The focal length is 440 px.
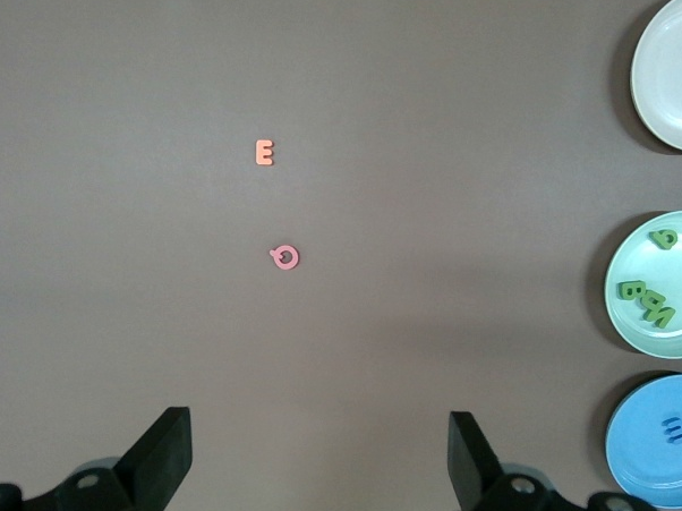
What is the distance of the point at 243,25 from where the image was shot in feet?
1.85

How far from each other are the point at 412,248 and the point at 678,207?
357mm

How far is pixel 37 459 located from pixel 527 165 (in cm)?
80.8

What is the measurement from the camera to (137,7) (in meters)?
0.56

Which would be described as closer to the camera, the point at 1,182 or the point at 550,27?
the point at 550,27

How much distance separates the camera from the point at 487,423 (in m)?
0.61

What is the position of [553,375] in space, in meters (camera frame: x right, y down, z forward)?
(0.298, 0.169, 0.605)

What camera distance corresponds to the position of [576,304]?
593mm

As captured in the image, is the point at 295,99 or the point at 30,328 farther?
the point at 30,328

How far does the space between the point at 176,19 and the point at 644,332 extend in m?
0.74

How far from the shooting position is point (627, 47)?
0.55 metres

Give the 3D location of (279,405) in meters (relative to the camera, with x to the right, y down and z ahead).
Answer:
(-0.088, 0.213, 0.620)

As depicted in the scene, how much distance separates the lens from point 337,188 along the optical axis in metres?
0.58

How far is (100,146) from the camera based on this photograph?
58.6 centimetres

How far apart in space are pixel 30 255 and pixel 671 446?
3.085ft

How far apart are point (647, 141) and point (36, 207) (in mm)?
817

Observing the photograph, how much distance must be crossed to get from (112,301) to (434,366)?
0.46 metres

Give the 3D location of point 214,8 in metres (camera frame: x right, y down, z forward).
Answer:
(-0.160, -0.313, 0.563)

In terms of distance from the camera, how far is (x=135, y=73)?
574 millimetres

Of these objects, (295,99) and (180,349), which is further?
(180,349)

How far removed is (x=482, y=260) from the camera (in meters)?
0.59
